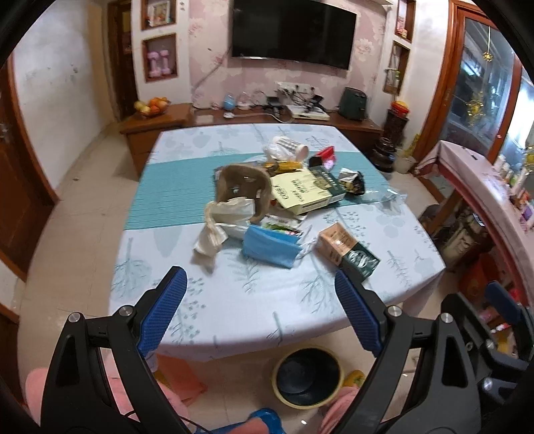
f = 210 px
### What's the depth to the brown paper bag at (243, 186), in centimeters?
approx. 39.0 centimeters

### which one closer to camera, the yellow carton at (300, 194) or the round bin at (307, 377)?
the yellow carton

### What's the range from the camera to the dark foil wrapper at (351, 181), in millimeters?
approx. 426 millimeters

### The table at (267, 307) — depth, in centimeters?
approx. 27.1 centimeters

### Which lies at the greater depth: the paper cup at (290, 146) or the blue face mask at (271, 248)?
the paper cup

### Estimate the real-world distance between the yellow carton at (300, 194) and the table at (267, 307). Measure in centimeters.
approx. 20.9 centimeters

